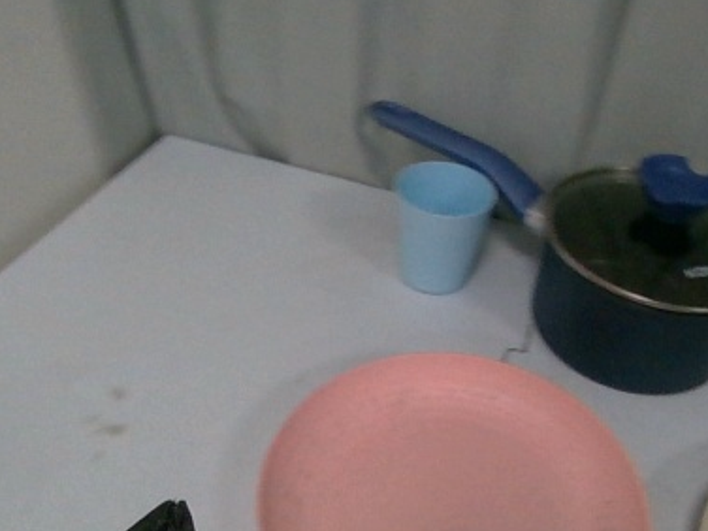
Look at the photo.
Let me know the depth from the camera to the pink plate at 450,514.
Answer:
Approx. 0.435 m.
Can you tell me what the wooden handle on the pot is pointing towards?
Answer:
The pot's handle isn't wooden-looking; it's blue, and it points up and to the left, towards the curtain.
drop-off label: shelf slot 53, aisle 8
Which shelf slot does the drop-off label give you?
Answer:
The label gives shelf slot 53.
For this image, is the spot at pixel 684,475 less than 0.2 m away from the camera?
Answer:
No.
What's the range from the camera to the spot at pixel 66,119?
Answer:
Approx. 0.657 m.
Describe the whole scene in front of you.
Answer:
A white table stands against a pale, draped curtain, with a few brownish marks on its surface at the left. A pink plate is at the bottom of the view, a light blue cup stands behind it, and a dark blue lidded pot with a long blue handle is on the right. A small dark tip, probably part of my gripper, pokes in at the bottom edge.
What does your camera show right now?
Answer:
I see a white tabletop with a few pieces of kitchenware on it, including a pink plate, a light blue cup and a dark blue pot with a lid, in front of a pale curtain.
